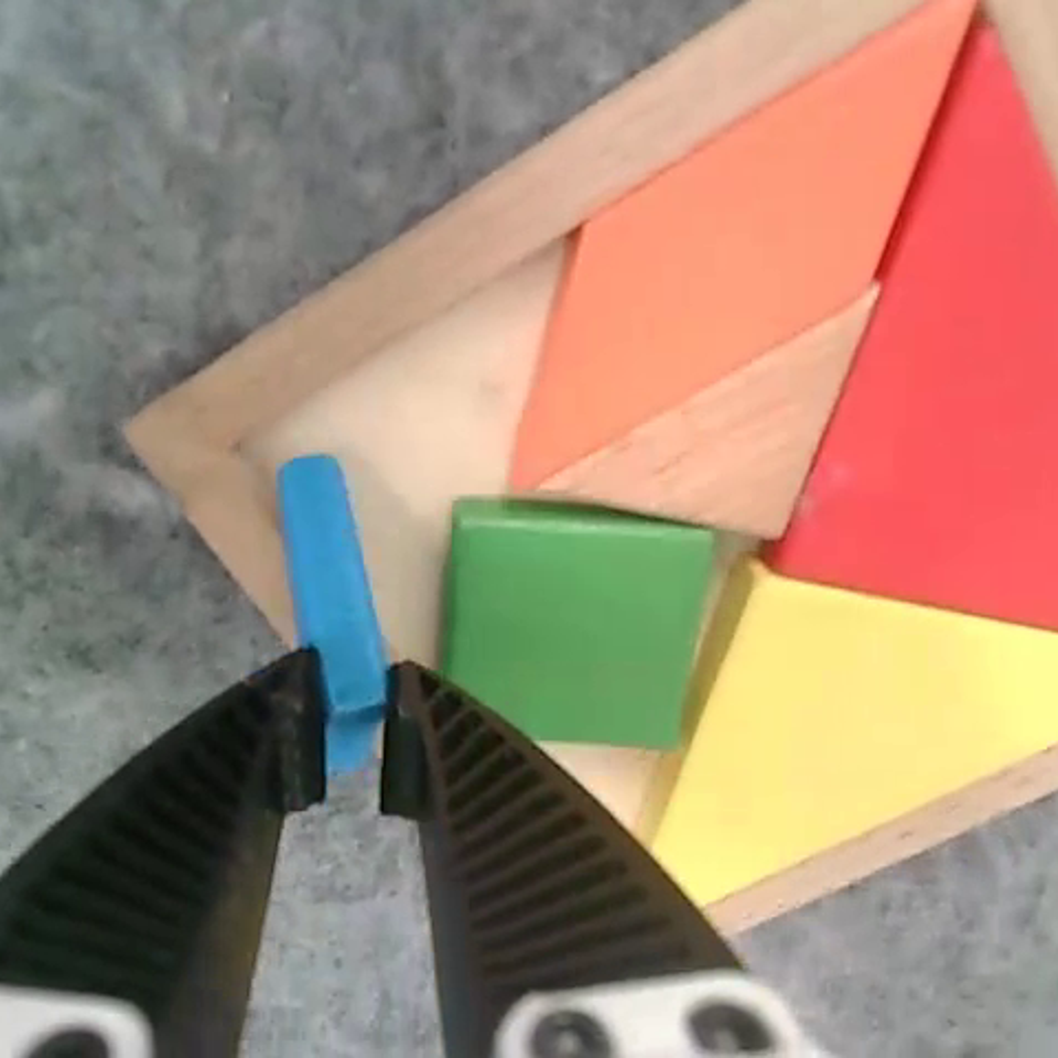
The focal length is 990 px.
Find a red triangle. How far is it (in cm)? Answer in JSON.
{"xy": [984, 375], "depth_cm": 12.5}
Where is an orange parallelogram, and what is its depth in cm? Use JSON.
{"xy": [730, 252], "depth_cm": 12.0}
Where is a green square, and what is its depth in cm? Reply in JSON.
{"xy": [576, 624], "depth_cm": 13.8}
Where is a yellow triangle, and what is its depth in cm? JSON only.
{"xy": [884, 706], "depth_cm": 14.4}
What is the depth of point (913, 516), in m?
0.132
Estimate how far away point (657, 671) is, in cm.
14.1
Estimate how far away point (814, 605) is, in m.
0.137
